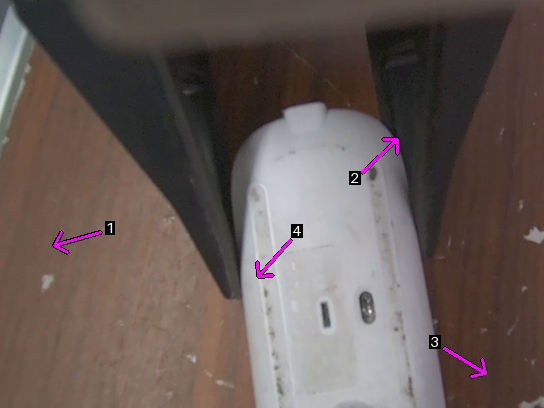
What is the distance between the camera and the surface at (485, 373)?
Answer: Approximately 11.4 cm
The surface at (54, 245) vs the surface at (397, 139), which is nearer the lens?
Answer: The surface at (397, 139)
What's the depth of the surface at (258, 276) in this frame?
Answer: Approximately 10.4 cm
